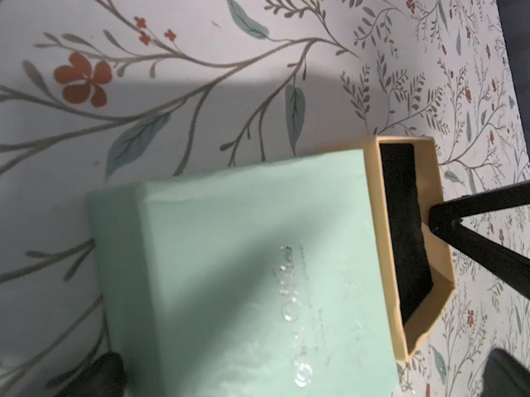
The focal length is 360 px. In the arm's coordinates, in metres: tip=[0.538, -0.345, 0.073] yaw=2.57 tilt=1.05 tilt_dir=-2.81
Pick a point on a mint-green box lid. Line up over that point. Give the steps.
Mint-green box lid: at (267, 349)
Going straight down, the gripper lands at: (290, 366)
Error right in the image ≈ -0.008 m
Error up in the image ≈ 0.005 m
Image right, in the arm's axes = (cos(yaw), sin(yaw)) = (cos(2.57), sin(2.57)) = (-0.841, 0.541)
Image up, in the arm's axes = (-sin(yaw), cos(yaw)) = (-0.541, -0.841)
Move = error right · image right + error up · image up = -0.008 · (-0.841, 0.541) + 0.005 · (-0.541, -0.841) = (0.004, -0.009) m
Target = tip + move = (0.538, -0.345) + (0.004, -0.009) = (0.542, -0.354) m
Length of the move = √(0.004² + (-0.009)²) = 0.010 m
Lined up already (within 0.02 m)? 0.010 < 0.02, so yes
